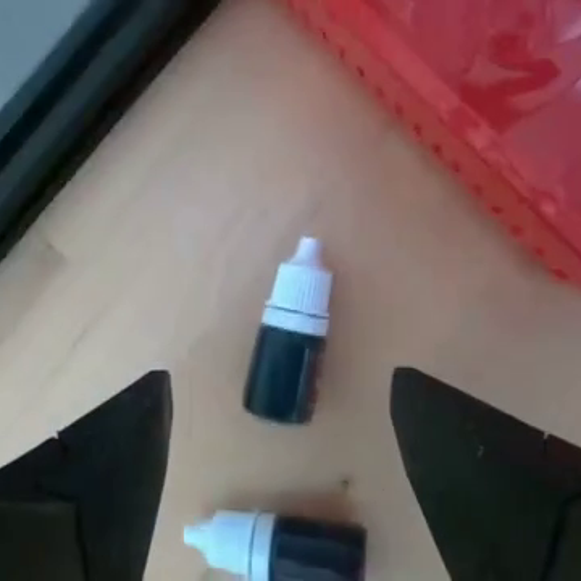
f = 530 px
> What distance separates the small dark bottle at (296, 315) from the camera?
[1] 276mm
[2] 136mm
[2] 136mm
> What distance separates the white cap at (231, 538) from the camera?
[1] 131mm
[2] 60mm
[1] 131mm
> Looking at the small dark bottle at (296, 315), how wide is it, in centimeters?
1.7cm
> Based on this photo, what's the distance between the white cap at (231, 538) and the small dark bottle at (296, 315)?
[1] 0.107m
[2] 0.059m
[2] 0.059m
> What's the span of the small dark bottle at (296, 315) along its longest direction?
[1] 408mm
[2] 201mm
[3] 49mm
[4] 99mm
[3] 49mm
